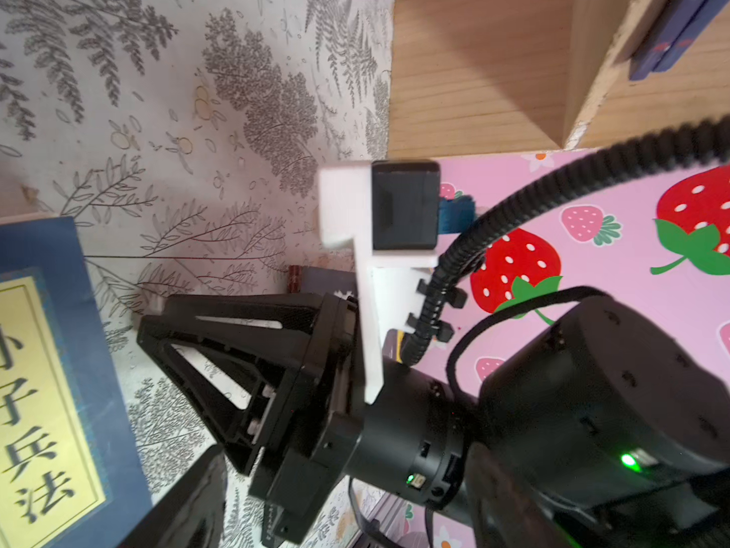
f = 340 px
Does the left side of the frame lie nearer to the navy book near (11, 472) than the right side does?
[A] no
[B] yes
[B] yes
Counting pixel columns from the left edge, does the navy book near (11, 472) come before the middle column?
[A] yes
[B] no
[A] yes
